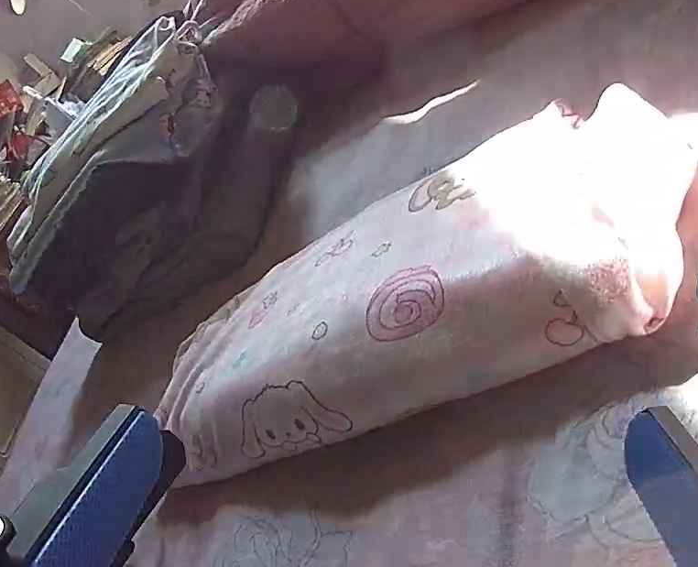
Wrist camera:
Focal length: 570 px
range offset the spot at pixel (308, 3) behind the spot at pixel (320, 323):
22.1 centimeters.
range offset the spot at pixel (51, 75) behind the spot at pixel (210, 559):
151.7 centimeters.
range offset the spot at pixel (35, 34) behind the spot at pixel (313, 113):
110.6 centimeters.
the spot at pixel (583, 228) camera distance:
15.1 centimeters.
